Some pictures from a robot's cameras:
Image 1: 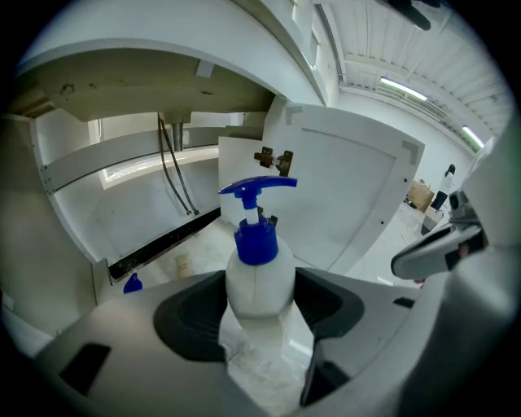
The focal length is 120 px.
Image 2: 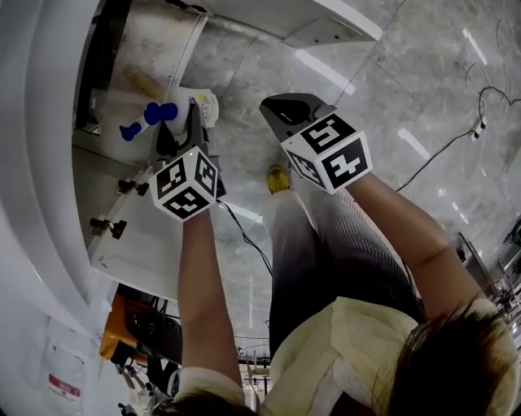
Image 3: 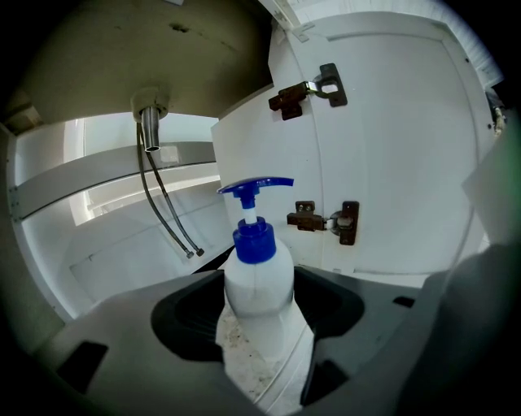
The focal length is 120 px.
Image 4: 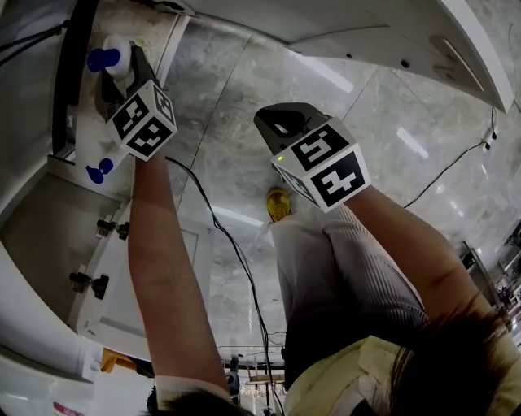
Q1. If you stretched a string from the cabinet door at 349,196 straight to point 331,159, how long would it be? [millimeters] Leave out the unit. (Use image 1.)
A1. 85

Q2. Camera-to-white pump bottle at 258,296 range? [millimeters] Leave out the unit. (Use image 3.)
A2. 66

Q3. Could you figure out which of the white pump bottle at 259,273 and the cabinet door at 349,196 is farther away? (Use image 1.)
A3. cabinet door

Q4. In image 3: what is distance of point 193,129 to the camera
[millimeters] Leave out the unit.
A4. 381

